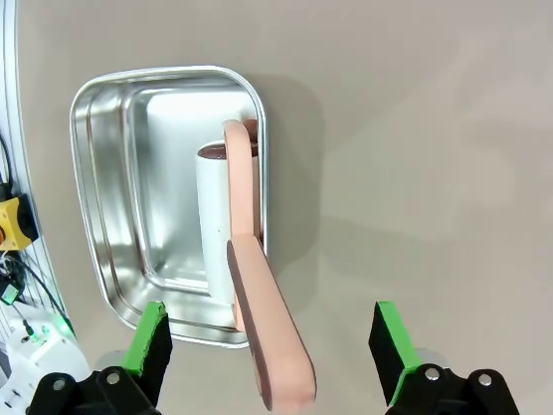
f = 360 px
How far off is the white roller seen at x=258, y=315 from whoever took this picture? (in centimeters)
13.5 cm.
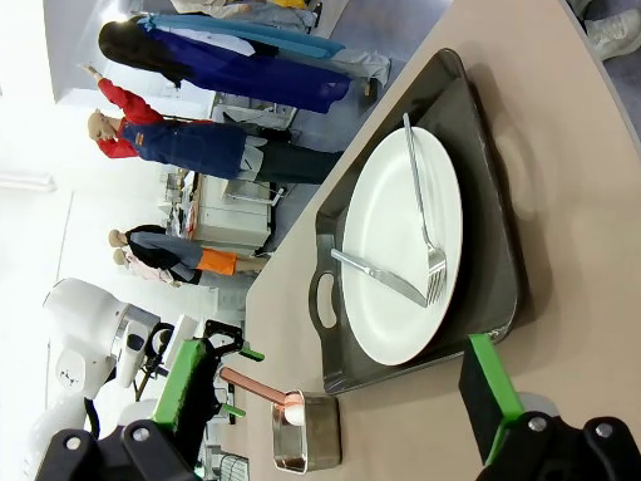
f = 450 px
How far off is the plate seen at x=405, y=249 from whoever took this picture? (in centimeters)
48.3 cm.
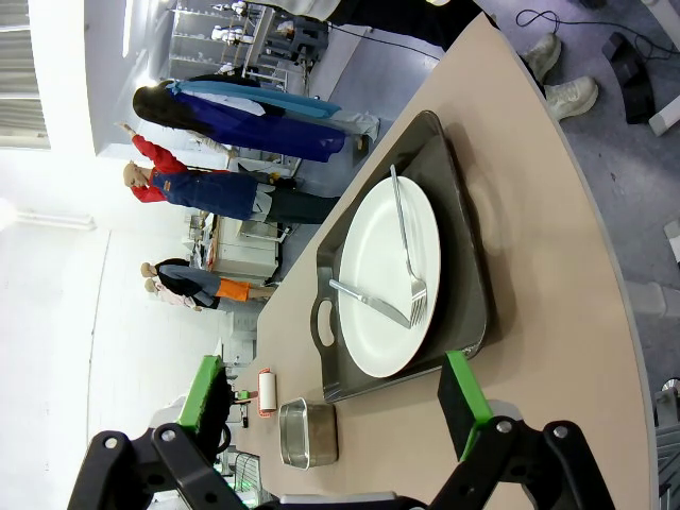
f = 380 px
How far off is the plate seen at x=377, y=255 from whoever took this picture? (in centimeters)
52.9 cm.
